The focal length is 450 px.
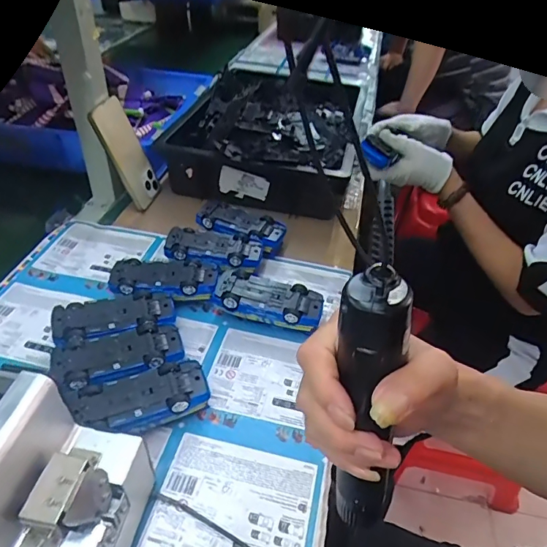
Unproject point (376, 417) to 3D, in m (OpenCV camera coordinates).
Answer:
(0.047, 0.066, 0.205)

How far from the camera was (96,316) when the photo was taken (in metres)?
0.50

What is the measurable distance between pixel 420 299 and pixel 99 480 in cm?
83.5

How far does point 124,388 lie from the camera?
0.43 m

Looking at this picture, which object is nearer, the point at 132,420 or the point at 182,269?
the point at 132,420

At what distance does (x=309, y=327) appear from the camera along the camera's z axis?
527 mm

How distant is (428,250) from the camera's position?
94.0 centimetres

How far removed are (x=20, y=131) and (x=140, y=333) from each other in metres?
0.55

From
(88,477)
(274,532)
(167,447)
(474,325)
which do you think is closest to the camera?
(88,477)

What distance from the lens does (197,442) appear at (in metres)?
0.44

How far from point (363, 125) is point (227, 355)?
31.14 inches

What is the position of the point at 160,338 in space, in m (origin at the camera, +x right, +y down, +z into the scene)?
(-0.122, 0.070, 0.484)

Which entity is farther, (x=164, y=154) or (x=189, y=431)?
(x=164, y=154)

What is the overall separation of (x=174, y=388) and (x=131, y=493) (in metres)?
0.10

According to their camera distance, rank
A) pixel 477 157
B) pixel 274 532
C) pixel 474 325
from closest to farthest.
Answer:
pixel 274 532
pixel 477 157
pixel 474 325

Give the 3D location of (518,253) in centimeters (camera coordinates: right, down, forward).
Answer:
(37.0, -3.0, 67.5)

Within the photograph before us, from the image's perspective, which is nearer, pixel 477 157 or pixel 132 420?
pixel 132 420

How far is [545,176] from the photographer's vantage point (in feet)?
1.91

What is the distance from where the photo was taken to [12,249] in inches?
41.80

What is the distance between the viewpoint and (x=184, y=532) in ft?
1.23

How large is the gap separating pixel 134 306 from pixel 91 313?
0.153 ft

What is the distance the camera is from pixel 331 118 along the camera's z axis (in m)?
1.07

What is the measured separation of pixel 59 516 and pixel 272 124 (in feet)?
2.27
